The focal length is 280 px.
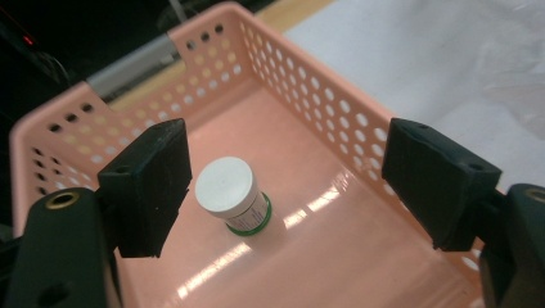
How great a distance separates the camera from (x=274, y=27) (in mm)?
378

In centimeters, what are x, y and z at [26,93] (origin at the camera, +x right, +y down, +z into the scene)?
(-99.2, -24.8, 111.3)

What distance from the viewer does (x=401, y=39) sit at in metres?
0.29

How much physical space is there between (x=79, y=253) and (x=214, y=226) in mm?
178

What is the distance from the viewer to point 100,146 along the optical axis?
0.26m

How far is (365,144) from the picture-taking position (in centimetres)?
18.4

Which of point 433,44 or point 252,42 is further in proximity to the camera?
point 433,44

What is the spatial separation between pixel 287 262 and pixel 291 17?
0.33 metres

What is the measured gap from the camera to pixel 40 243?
0.183ft

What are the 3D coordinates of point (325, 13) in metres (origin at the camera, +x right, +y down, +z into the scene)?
(0.066, -0.176, 0.345)

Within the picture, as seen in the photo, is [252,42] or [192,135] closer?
[252,42]

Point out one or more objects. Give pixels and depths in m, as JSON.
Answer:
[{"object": "small white-capped jar", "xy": [230, 195], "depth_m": 0.175}]

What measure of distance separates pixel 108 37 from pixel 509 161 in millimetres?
1853

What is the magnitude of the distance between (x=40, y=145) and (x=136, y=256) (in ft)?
0.71

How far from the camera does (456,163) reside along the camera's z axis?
74 mm

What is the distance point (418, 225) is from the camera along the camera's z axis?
7.27 inches

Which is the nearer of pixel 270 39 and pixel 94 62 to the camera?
pixel 270 39

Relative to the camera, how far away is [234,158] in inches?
7.41
